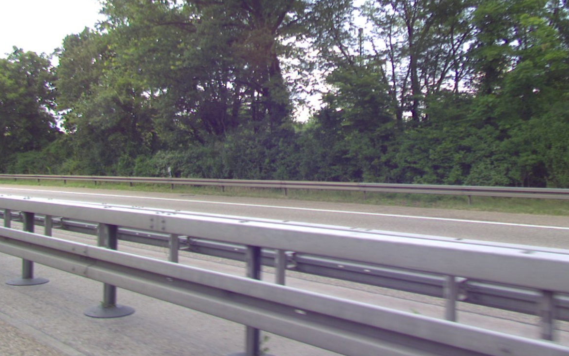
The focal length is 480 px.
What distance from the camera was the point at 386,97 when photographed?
20880 mm

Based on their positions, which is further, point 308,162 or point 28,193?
point 28,193

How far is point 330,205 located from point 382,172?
12.9 feet

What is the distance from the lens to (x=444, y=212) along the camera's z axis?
1620cm

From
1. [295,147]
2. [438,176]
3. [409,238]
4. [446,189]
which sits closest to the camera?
[409,238]

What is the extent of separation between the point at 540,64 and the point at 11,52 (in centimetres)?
4588

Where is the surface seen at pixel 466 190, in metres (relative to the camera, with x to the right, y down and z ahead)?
(6.02, 0.39, 16.14)

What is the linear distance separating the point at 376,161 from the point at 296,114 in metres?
4.35

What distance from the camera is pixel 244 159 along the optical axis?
2601cm

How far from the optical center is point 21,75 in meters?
45.2

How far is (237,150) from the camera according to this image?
26.5 metres

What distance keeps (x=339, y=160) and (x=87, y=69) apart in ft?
85.7

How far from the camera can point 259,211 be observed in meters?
17.7

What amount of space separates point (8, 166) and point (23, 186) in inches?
363

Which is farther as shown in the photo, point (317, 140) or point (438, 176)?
point (317, 140)

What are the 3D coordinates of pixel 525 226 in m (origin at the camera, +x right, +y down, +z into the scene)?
(6.29, 1.22, 12.78)

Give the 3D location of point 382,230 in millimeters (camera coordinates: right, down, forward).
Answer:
(2511, 1295, 12517)

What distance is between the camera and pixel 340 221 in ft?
47.3

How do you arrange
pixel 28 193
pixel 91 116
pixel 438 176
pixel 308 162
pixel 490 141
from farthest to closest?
pixel 91 116 → pixel 28 193 → pixel 308 162 → pixel 438 176 → pixel 490 141

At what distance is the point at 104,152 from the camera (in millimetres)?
34582

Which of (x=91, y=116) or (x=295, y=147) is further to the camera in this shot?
(x=91, y=116)

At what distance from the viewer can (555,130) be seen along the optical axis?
1668 cm

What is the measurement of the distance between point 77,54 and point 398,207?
3127 cm
